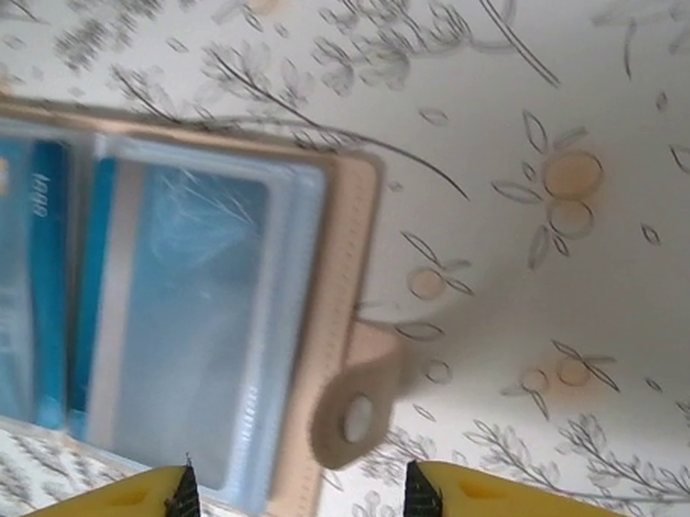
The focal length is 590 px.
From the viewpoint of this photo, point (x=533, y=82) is 14.4 centimeters away.
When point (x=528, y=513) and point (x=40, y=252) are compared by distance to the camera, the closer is point (x=528, y=513).
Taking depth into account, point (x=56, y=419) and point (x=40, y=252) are 5.2 centimeters apart.
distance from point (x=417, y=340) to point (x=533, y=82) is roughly 6.8 centimeters
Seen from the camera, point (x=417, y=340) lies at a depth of 15.4 centimeters.
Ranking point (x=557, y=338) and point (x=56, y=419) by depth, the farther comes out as point (x=56, y=419).
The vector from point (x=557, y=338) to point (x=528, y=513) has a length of 7.8 centimeters.
